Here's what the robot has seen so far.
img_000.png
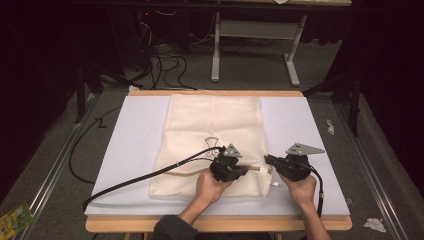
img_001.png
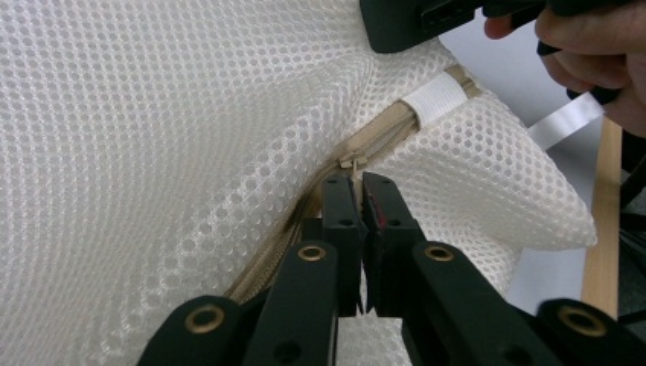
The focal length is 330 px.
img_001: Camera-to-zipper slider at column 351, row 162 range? 12.8 cm
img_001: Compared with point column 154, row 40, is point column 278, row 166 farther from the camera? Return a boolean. false
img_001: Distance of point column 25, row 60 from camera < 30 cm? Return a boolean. true
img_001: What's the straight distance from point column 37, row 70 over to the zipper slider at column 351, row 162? 12.7 cm
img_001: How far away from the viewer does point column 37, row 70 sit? 12.7 cm
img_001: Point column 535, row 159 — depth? 14.8 cm
